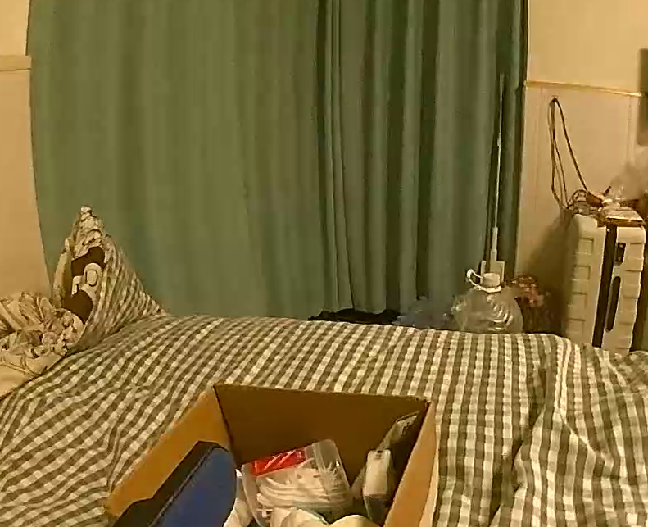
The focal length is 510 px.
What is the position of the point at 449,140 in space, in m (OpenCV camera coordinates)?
(0.545, -0.559, 2.182)

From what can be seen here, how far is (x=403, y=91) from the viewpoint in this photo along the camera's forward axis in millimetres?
2185

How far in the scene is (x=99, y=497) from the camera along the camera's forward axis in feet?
1.488

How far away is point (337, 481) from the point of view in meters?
0.398

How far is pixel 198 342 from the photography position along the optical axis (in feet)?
2.571

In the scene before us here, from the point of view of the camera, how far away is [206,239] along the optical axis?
60.58 inches

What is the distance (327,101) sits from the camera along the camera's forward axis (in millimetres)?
2271

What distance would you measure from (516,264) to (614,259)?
2.003 ft

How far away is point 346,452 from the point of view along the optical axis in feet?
1.456

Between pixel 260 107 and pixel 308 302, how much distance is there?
0.940 meters

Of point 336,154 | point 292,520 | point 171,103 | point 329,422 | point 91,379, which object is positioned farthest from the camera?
point 336,154

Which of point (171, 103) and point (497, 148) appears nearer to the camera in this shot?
point (171, 103)

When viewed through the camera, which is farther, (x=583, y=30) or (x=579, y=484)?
(x=583, y=30)

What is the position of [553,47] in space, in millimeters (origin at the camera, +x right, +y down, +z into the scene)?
(943, -969, 1903)

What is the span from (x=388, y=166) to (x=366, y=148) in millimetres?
136

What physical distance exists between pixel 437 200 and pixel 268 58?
99.0 cm

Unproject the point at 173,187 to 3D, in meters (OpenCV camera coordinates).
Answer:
(-0.430, -0.214, 1.373)

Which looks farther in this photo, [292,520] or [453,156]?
[453,156]

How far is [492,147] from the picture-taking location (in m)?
2.151

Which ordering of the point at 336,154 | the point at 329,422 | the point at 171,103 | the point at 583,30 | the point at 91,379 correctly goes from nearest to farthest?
the point at 329,422 < the point at 91,379 < the point at 171,103 < the point at 583,30 < the point at 336,154

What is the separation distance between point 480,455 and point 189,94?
128.3 cm

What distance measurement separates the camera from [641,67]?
175.0cm

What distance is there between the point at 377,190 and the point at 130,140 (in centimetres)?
136.8
